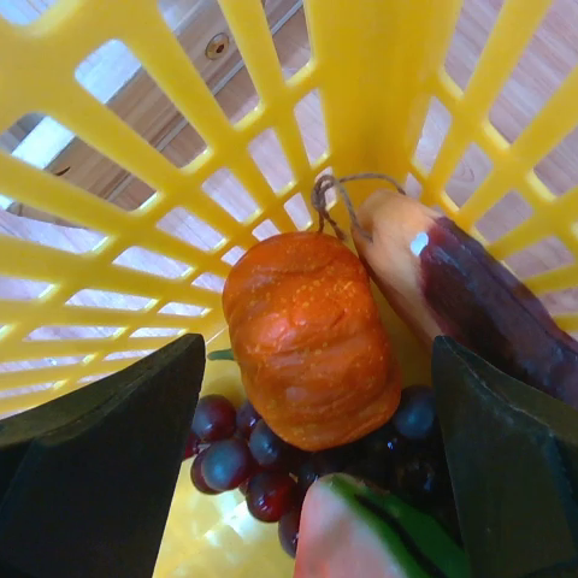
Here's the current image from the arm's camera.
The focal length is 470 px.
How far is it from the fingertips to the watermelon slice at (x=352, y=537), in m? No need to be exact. 0.06
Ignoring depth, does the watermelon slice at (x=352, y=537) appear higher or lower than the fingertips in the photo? lower
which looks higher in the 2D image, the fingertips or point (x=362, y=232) point (x=362, y=232)
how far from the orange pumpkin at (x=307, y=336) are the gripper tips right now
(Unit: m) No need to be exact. 0.01
